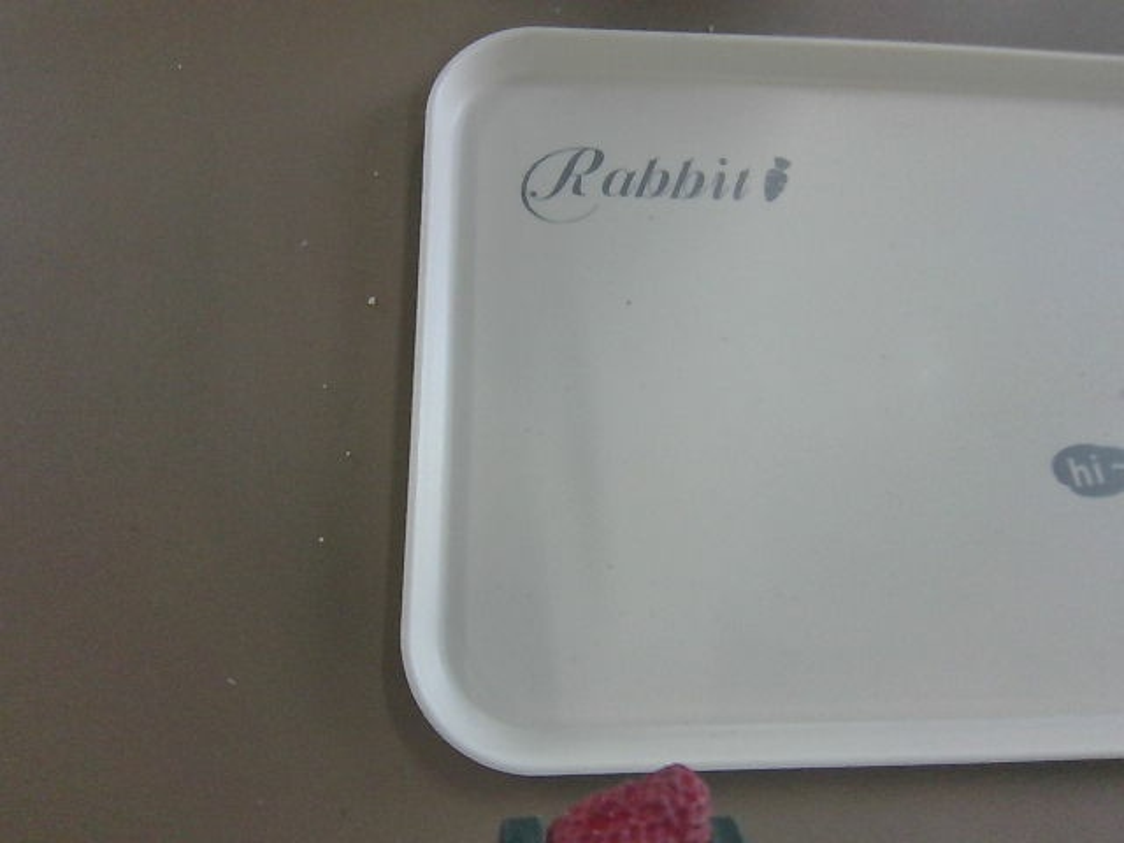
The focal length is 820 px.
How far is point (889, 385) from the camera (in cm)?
24.8
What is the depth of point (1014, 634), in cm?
22.8
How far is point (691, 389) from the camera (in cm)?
24.2
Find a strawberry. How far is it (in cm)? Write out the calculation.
Location: (661, 806)
Endpoints: (578, 803), (710, 803)
Size in the image = 710 - 578 = 132 px
Physical size: about 2.3 cm
Depth = focal length * physical size / size in the image = 820 * 2.3 / 132 = 14.3 cm
